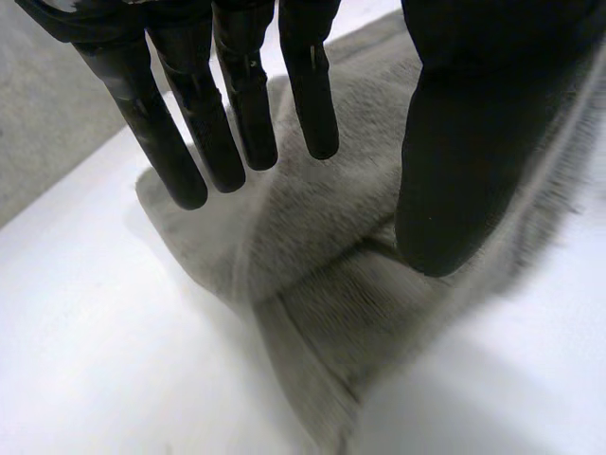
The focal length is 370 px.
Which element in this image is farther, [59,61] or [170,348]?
[59,61]

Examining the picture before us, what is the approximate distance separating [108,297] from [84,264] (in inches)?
2.98

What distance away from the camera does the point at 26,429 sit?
24.4 centimetres

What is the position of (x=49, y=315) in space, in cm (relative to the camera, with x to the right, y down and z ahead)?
(-22.5, 7.5, 32.6)

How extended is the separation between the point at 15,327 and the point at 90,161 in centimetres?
33.7

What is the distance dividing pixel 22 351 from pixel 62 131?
0.414 metres

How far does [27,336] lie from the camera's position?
0.319 m

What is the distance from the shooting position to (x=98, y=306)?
0.996 feet

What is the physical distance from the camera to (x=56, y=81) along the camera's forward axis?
1.863 ft

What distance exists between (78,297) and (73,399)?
10.1 centimetres

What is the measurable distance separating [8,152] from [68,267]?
32.0 cm

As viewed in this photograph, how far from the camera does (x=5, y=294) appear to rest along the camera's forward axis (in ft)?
1.319

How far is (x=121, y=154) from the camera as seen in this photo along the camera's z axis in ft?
1.778

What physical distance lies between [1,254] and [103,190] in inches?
6.77

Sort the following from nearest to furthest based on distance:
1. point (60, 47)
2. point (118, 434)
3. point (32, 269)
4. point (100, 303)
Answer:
point (118, 434)
point (100, 303)
point (32, 269)
point (60, 47)

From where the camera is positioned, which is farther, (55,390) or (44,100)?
(44,100)

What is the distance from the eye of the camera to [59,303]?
331mm

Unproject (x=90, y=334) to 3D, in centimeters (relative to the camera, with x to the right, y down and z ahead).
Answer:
(-16.5, 8.0, 28.6)

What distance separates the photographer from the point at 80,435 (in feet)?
0.760

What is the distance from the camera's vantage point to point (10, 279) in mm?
423

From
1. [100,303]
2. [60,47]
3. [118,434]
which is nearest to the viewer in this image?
[118,434]

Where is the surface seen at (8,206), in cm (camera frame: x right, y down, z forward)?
(-46.1, -3.8, 57.4)

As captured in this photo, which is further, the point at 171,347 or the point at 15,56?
the point at 15,56
